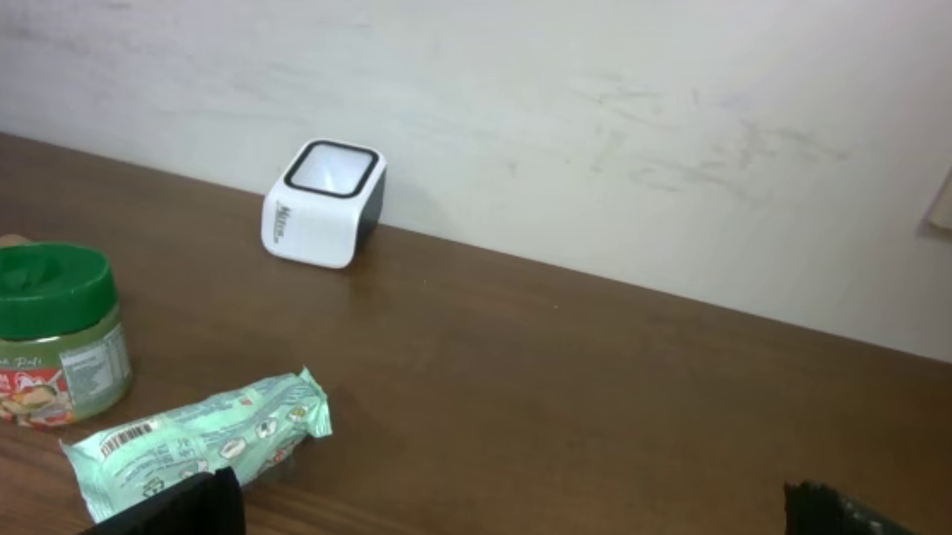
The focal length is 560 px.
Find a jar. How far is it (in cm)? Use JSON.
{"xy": [41, 330], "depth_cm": 27.6}
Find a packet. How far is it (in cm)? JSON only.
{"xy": [240, 429], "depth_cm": 28.6}
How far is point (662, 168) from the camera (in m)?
0.573
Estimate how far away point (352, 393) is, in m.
0.380
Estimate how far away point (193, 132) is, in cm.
64.2
